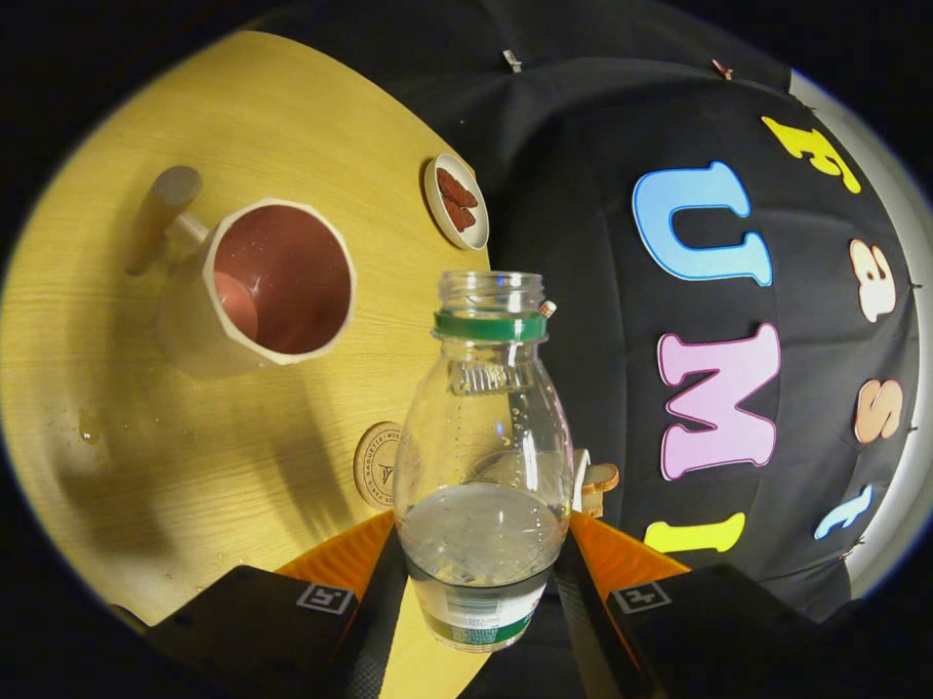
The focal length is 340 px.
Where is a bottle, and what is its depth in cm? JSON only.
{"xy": [483, 458], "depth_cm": 9.2}
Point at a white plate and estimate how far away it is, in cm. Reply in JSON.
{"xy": [474, 235], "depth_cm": 57.6}
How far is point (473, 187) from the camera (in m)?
0.61
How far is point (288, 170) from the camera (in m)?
0.23
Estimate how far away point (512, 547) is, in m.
0.09
